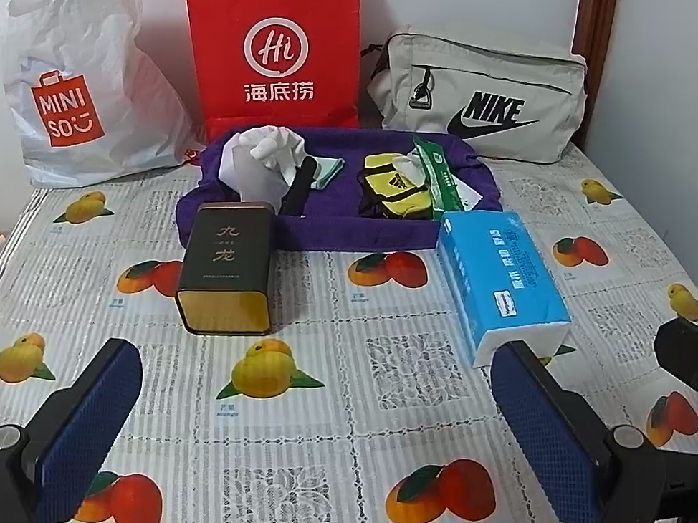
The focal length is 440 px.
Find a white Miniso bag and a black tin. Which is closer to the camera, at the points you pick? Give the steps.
White Miniso bag: pixel (74, 74), depth ≈ 44.6 cm
Black tin: pixel (226, 271), depth ≈ 36.6 cm
Comparison: 36.6 < 44.6
Closer: black tin
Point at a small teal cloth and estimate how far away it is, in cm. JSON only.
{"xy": [328, 173], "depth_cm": 57.8}
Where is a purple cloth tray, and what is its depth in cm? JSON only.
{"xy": [353, 230], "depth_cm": 46.4}
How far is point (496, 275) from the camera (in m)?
0.37
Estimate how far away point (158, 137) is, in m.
0.56
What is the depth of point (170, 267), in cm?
45.6
